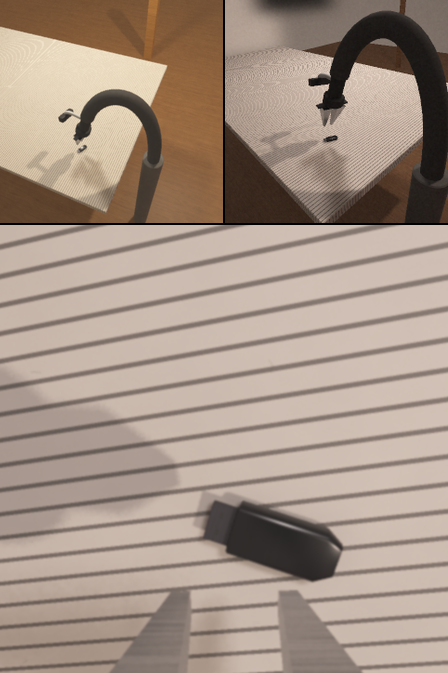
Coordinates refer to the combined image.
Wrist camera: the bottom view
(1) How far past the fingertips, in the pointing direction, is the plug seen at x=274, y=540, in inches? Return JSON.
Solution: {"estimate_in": 1.8}
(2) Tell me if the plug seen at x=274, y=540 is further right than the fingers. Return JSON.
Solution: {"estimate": true}
